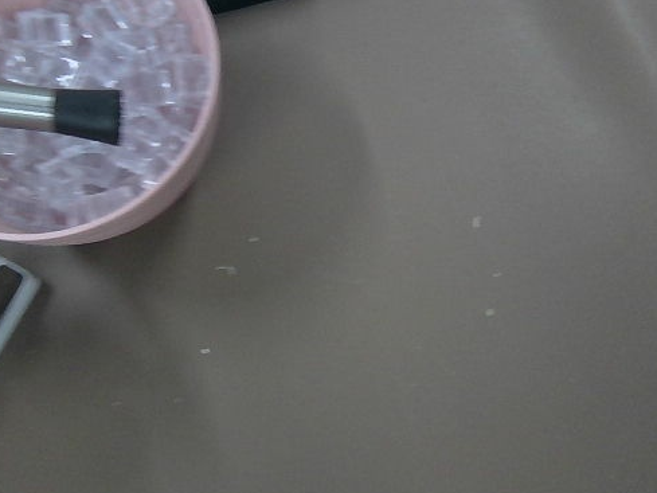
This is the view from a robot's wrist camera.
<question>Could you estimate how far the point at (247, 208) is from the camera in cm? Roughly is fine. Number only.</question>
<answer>42</answer>
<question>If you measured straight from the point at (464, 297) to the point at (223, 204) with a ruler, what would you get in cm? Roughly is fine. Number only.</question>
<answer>17</answer>
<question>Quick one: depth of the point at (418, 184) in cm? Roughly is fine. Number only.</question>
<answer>42</answer>
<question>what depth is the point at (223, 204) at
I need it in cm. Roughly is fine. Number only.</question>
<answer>42</answer>
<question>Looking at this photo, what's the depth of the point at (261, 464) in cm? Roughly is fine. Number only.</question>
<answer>38</answer>
